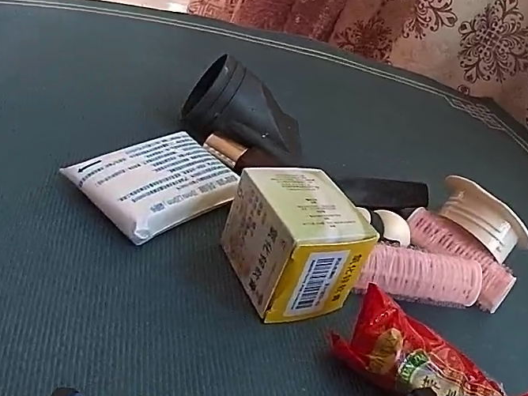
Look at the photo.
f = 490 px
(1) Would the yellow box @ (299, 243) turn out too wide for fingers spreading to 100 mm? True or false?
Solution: False
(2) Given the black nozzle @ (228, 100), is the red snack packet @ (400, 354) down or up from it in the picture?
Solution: down
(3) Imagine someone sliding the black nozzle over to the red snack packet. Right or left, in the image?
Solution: right
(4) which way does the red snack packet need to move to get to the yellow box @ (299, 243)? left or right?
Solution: left
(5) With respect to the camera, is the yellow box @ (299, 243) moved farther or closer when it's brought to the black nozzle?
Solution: farther
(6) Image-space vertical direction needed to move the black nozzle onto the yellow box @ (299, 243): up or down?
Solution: down
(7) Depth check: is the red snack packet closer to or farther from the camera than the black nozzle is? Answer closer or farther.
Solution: closer
